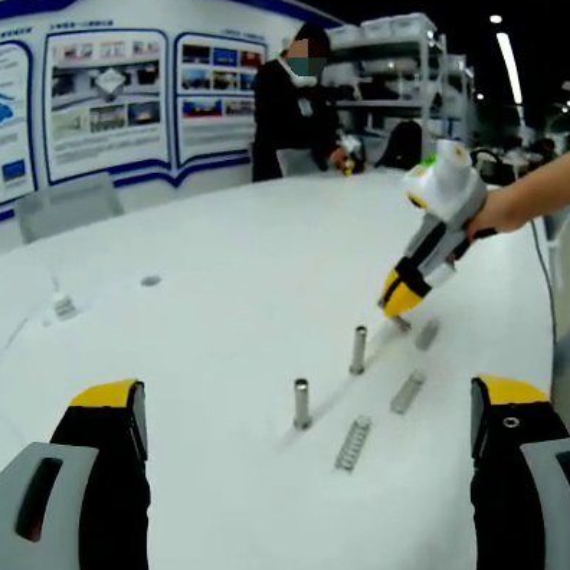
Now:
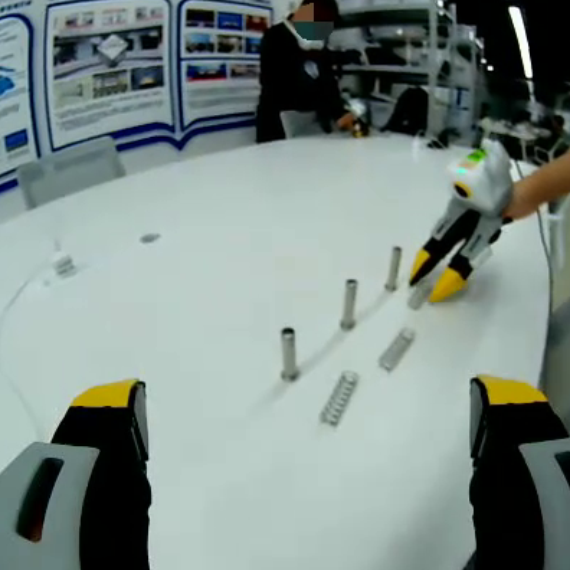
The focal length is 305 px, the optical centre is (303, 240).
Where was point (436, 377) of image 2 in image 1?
[448, 417]
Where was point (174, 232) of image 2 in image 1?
[175, 275]
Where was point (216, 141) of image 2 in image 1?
[212, 179]
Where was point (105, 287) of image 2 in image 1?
[106, 330]
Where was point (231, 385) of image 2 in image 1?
[242, 434]
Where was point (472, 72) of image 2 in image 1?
[463, 102]
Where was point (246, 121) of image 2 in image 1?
[241, 159]
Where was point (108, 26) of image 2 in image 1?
[106, 59]
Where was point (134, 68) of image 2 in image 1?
[131, 103]
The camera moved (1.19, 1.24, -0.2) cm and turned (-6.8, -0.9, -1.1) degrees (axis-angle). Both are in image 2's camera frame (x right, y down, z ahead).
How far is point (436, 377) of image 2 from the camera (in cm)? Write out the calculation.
Same point in image 1: (448, 417)
Lens distortion: too large to triangulate
Estimated depth ≈ 25.1 cm
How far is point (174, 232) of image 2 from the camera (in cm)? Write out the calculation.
Same point in image 1: (175, 275)
Lens distortion: too large to triangulate
Estimated depth ≈ 52.8 cm
